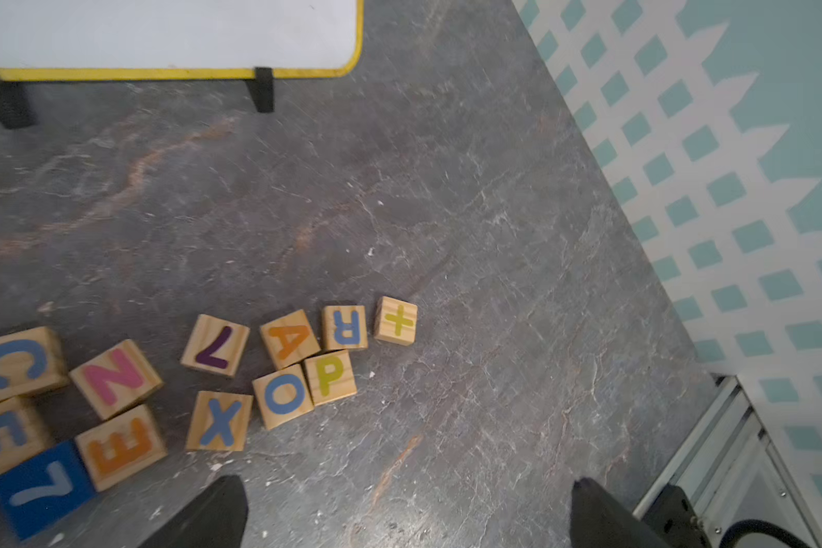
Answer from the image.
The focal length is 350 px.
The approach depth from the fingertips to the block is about 13 cm.
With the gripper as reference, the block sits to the left.
